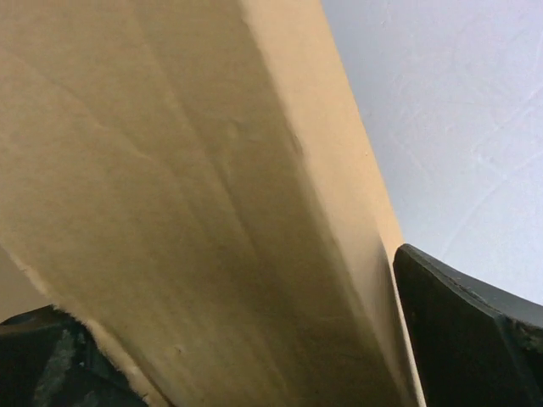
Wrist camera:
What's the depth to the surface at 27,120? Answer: 2.7 in
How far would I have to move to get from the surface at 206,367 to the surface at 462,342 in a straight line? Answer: 2.4 in
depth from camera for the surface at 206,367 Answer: 3.3 in
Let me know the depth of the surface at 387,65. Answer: 11.4 in
